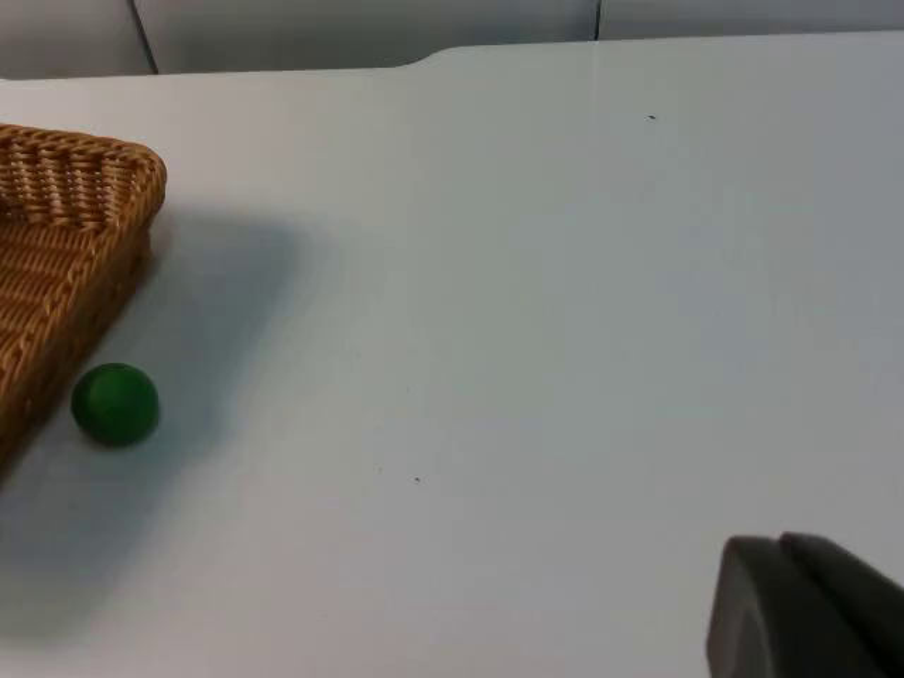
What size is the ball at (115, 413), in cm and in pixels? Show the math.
Actual size ≈ 4.6 cm
Edge pixels: (115, 363), (115, 447)
Size in the image = 447 − 363 = 84 px
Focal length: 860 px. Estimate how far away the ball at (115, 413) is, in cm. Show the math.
Distance from the camera = focal length × actual size / size in the image = 860 × 4.6 / 84 = 47.1 cm
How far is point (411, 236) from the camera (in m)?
0.60
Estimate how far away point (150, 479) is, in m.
0.47
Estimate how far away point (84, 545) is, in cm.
44.5
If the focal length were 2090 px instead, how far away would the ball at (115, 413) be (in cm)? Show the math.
Distance from the camera = focal length × actual size / size in the image = 2090 × 4.6 / 84 = 114.5 cm
